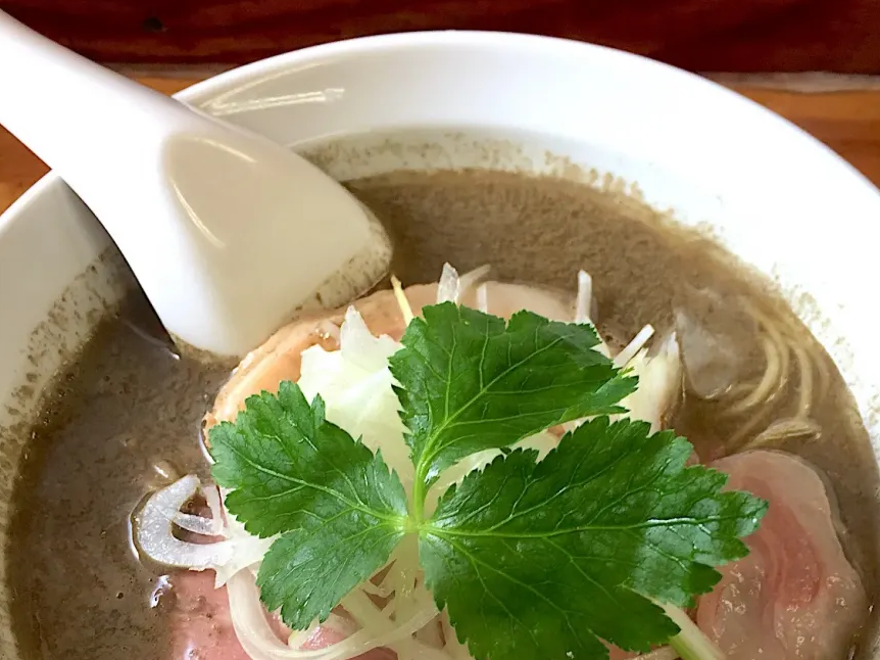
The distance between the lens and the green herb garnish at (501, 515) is 276 mm.
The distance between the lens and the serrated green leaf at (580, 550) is 274 mm.
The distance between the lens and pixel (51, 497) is 337 mm.
